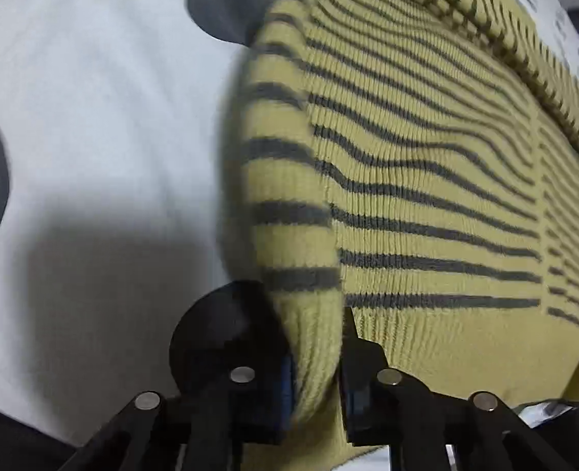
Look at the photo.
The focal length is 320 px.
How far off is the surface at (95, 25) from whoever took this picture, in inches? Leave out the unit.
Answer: 4.7
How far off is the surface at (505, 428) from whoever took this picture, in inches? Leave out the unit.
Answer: 2.0
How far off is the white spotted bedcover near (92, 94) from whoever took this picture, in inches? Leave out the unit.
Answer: 4.7
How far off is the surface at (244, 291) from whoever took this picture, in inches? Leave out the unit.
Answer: 5.1
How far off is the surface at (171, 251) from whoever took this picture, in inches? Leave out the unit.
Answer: 5.0
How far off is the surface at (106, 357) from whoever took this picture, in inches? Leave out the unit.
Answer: 4.3
